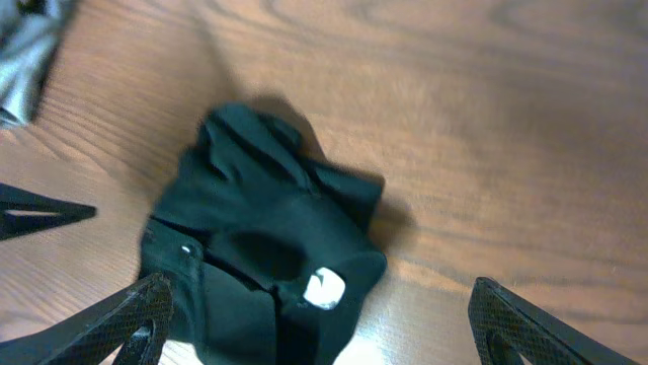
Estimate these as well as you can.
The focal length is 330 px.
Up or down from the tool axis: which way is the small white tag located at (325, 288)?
down
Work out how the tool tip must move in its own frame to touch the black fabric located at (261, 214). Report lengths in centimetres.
5.4 to the left, then 7.7 down, then 18.1 forward
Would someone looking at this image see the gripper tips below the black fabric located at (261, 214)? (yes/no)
Yes
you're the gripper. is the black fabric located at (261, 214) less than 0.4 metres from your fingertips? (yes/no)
Yes
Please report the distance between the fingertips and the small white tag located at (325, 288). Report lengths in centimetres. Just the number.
17.7
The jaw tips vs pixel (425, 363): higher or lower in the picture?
Higher
